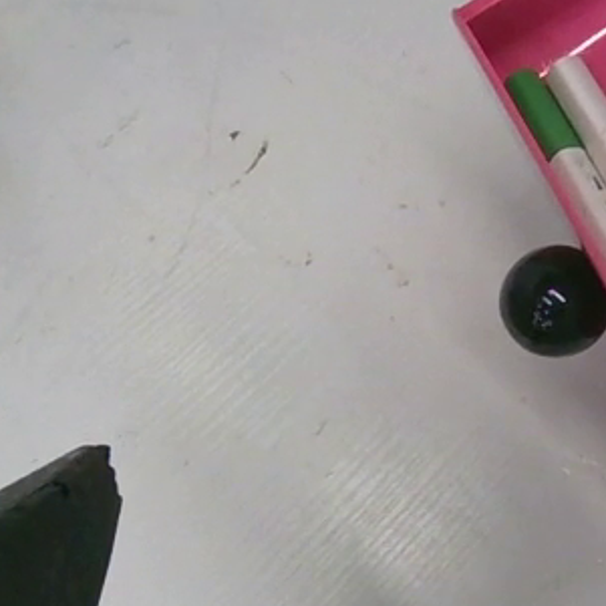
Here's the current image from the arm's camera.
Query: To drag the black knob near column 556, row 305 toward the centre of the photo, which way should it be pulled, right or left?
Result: Left.
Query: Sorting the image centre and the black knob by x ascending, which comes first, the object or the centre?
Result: The centre.
